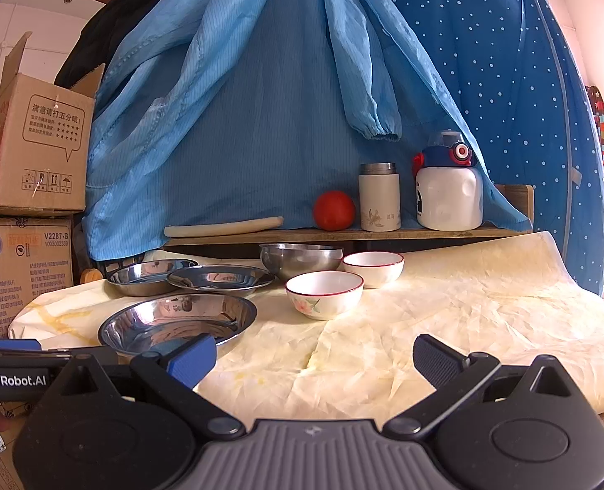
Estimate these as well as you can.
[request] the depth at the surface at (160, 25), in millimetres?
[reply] 402
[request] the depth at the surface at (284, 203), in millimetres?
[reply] 582
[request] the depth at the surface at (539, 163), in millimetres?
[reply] 442
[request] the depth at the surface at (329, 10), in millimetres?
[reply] 426
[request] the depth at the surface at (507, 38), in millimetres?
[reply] 387
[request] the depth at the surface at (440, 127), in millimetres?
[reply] 472
